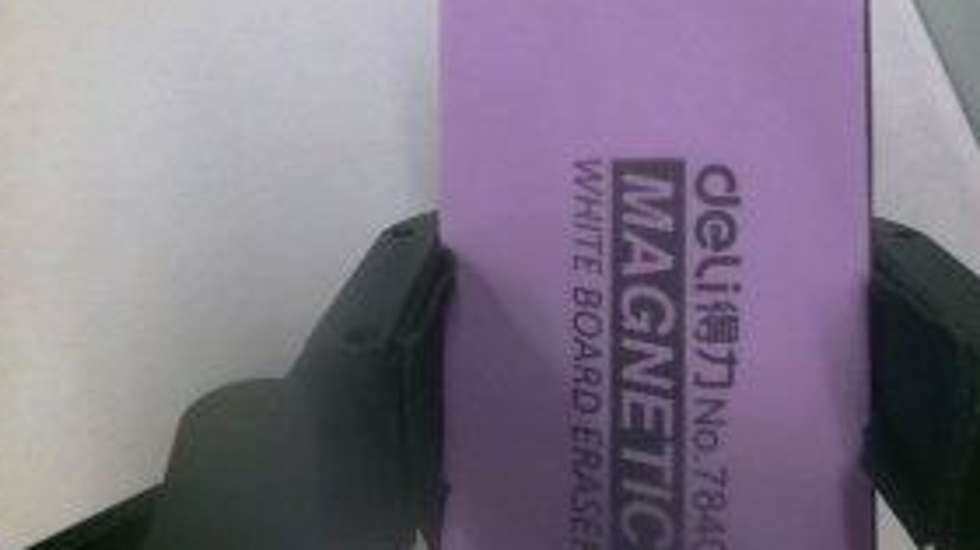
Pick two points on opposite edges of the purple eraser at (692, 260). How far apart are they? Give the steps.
Physical size: about 4.2 cm
Edges: (460, 260), (866, 260)
Apparent size = 866 - 460 = 406 px
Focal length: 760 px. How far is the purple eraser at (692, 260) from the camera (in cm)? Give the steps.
Depth = focal length * physical size / apparent size = 760 * 4.2 / 406 = 7.9 cm
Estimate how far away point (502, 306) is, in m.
0.081
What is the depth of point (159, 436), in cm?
13.1
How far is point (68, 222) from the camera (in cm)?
14.4
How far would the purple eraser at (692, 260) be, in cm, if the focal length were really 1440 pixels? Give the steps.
Depth = focal length * physical size / apparent size = 1440 * 4.2 / 406 = 14.9 cm
